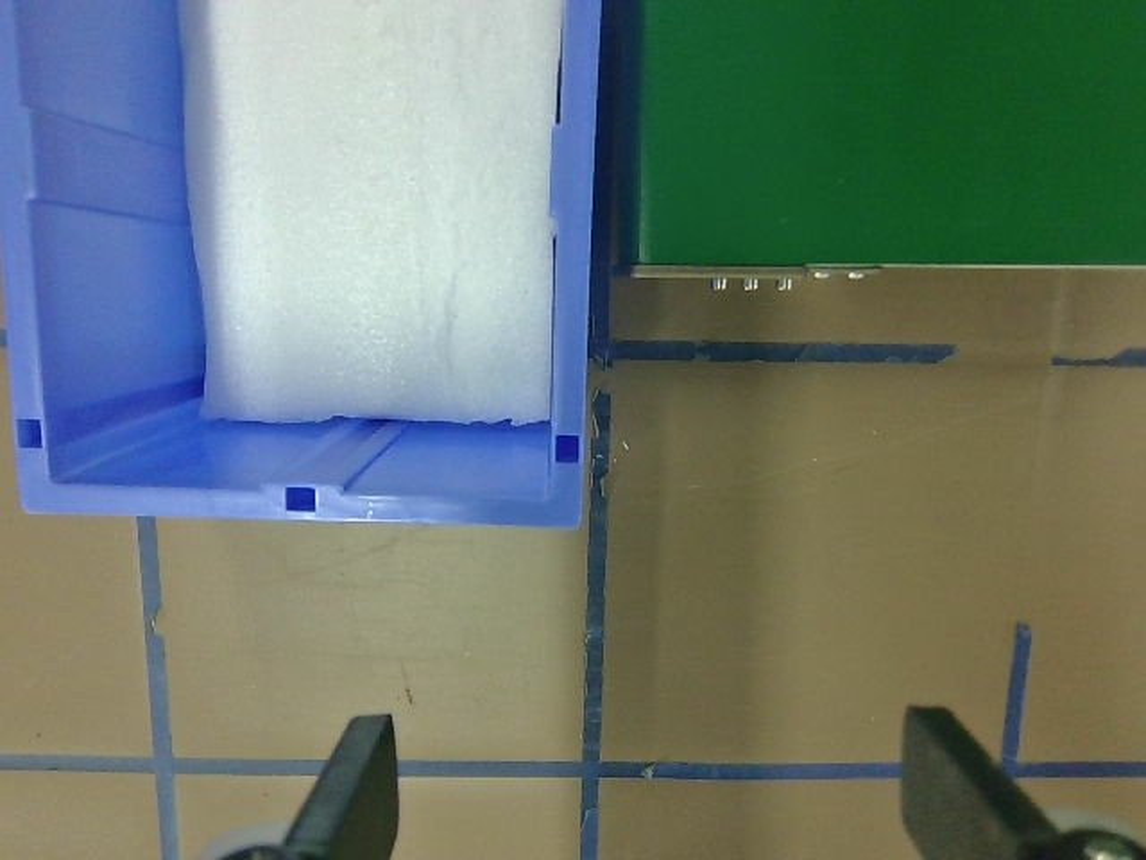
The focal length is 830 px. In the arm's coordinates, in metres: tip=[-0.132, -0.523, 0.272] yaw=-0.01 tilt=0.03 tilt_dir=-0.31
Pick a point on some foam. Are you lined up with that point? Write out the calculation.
Foam: pixel (367, 135)
Going straight down, the gripper lands at: (590, 477)
Offset right in the image ~ -0.099 m
Offset up in the image ~ 0.167 m
Image right, in the arm's axes = (cos(yaw), sin(yaw)) = (cos(-0.01), sin(-0.01)) = (1.000, -0.010)
Image up, in the arm's axes = (-sin(yaw), cos(yaw)) = (0.010, 1.000)
Move = offset right * image right + offset up * image up = -0.099 * (1.000, -0.010) + 0.167 * (0.010, 1.000) = (-0.097, 0.168) m
Goal = tip + move = (-0.132, -0.523) + (-0.097, 0.168) = (-0.229, -0.355) m
Distance to move = sqrt((-0.097)**2 + 0.168**2) = 0.194 m
Lined up (within 0.02 m)? 0.194 >= 0.02, so no
